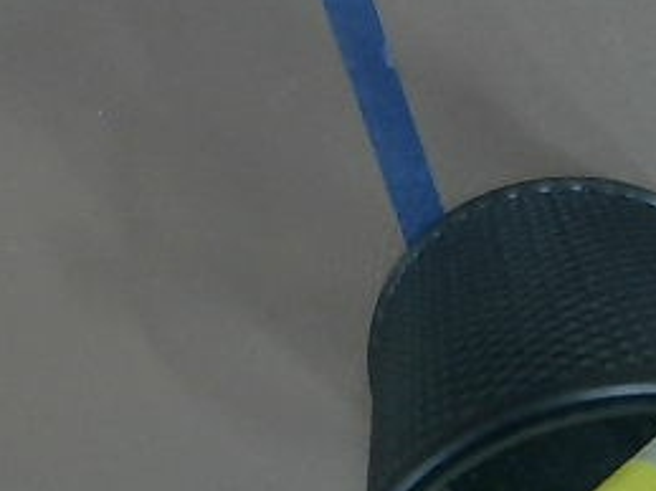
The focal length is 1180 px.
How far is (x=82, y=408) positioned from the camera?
271 millimetres

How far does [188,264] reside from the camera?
257 mm

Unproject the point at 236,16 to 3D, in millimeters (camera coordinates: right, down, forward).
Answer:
(-19, -47, 236)

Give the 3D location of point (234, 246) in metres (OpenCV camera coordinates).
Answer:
(-0.020, 0.000, 0.255)

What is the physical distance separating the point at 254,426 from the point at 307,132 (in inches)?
2.75

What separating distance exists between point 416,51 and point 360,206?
3.5cm

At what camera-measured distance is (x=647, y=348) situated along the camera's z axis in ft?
0.57

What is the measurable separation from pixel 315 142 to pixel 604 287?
7.4cm

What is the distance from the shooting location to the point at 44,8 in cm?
23.9

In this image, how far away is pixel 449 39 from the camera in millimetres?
235

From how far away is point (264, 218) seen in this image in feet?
0.83

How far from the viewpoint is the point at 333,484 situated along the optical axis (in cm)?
27.3

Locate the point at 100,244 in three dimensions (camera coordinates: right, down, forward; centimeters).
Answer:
(-5.0, 0.0, 25.7)

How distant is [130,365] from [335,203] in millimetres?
61

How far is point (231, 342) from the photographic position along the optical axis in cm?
26.3

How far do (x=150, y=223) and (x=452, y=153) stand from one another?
66 mm

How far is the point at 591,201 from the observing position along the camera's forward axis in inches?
9.33
